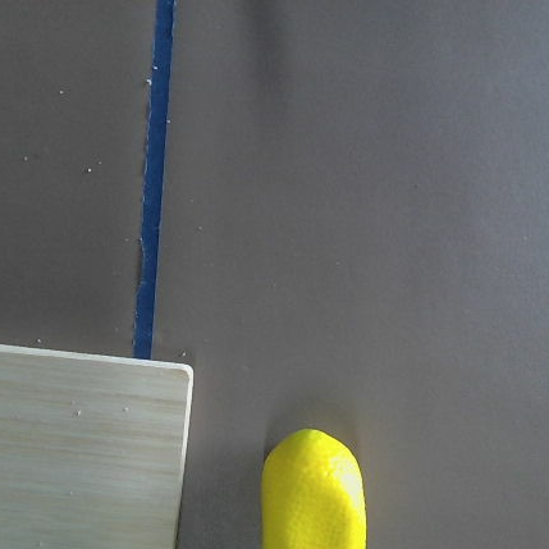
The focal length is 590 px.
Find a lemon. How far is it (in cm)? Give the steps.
Position in the image: (314, 518)
Edge pixels: (262, 517), (366, 517)
Span in the image = 366 - 262 = 104 px
Actual span ≈ 5.2 cm
Distance from the camera = focal length * actual span / span in the image = 590 * 5.2 / 104 = 29.5 cm
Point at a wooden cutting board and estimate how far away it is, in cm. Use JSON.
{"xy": [19, 475], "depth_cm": 31.3}
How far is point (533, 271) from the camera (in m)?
0.329
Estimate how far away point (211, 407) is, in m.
0.326
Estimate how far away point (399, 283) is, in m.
0.327
